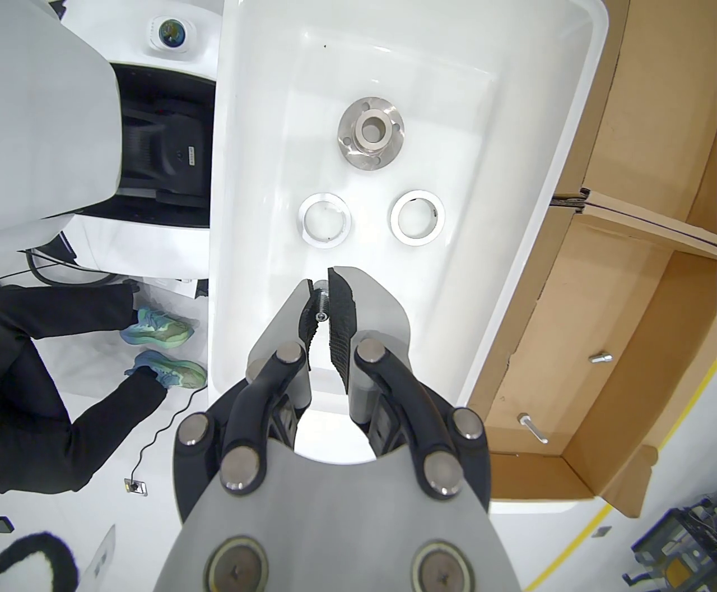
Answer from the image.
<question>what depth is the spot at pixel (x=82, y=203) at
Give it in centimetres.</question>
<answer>25.5 centimetres.</answer>
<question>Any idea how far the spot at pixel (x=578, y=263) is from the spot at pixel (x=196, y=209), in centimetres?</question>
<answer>73.8 centimetres.</answer>
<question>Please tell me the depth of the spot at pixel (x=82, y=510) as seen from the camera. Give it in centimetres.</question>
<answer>154.9 centimetres.</answer>
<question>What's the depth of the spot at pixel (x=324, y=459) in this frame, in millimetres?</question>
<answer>355 millimetres.</answer>
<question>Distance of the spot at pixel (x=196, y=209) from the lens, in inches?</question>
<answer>25.7 inches.</answer>
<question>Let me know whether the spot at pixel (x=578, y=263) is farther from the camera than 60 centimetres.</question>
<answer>Nope.</answer>
